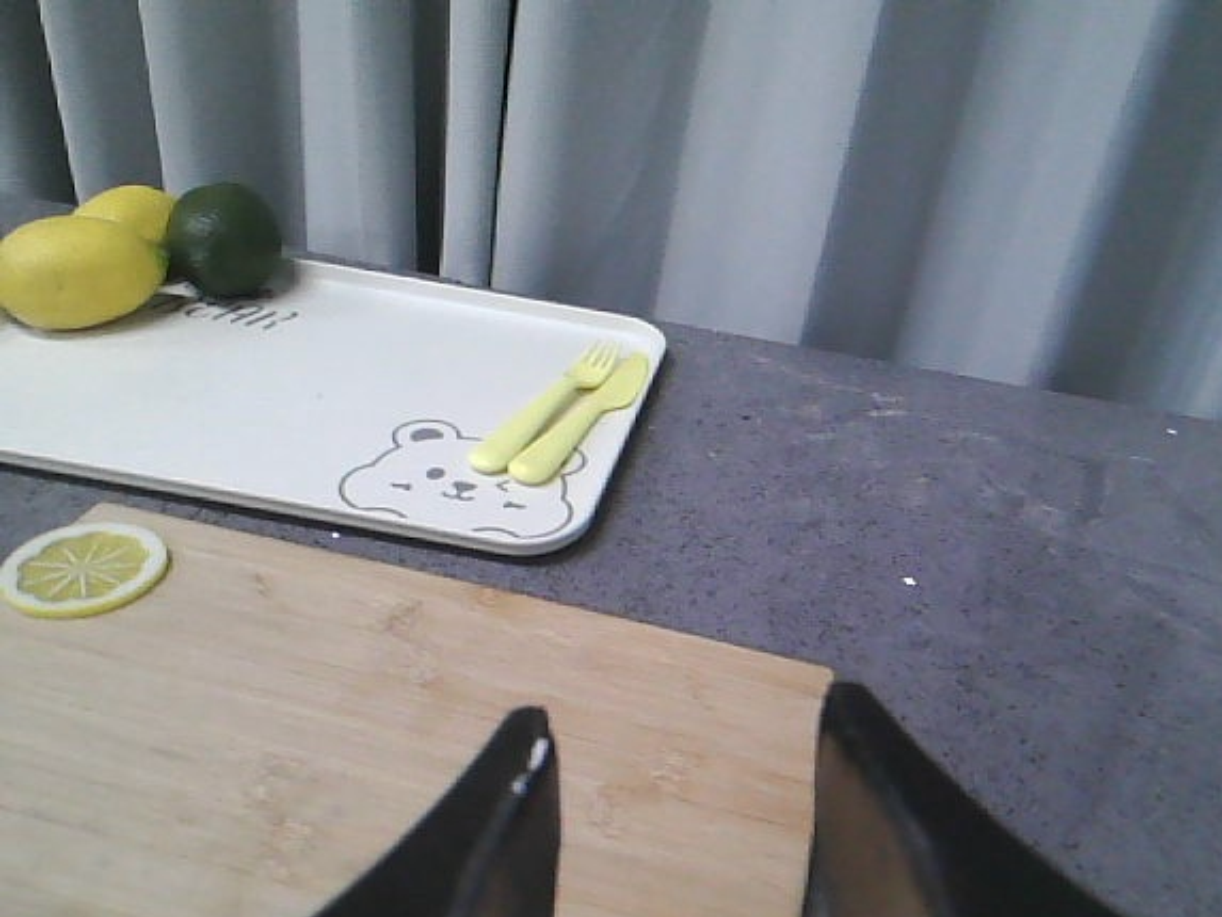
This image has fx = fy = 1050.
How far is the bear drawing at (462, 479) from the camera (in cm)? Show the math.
Real size: about 10.5 cm
Endpoints: (374, 459), (571, 504)
Size in pixels = sqrt((571 - 374)^2 + (504 - 459)^2) = 202 px
Distance = focal length * real size / size in pixels = 1050 * 10.5 / 202 = 54.6 cm
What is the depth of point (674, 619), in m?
0.461
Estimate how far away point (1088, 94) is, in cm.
62.2
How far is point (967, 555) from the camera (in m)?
0.530
